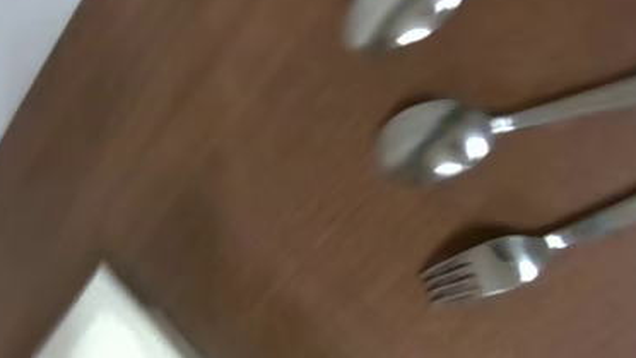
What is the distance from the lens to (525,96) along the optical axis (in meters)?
0.289

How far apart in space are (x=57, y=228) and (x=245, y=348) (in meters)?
0.178

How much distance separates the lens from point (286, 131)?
34.0cm

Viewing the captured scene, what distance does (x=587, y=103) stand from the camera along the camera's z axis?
0.914ft

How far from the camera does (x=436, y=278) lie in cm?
30.9

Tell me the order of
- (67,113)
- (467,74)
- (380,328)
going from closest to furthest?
1. (467,74)
2. (380,328)
3. (67,113)

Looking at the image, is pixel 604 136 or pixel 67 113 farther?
pixel 67 113

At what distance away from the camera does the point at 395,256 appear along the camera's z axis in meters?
0.317

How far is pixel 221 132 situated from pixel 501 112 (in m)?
0.169

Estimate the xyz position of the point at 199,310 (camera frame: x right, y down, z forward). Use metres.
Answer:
(-0.081, 0.090, 0.369)

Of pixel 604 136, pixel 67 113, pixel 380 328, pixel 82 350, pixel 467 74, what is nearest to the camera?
pixel 604 136

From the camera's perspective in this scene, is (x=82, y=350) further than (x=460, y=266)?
Yes

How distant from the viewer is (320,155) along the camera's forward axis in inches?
13.07

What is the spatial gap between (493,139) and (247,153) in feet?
0.482

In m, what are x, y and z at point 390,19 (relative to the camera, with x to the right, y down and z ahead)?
(0.039, -0.086, 0.311)

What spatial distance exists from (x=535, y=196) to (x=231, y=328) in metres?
0.205

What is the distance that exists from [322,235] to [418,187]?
0.064 m

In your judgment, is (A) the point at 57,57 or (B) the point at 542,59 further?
(A) the point at 57,57

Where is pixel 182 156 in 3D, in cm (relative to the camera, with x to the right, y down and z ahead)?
(-9.1, -1.4, 36.9)

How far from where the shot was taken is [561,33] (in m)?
0.283

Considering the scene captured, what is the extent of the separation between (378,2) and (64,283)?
1.001 ft

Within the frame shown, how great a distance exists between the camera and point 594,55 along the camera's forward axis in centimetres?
27.7

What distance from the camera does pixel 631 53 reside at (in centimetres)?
27.2
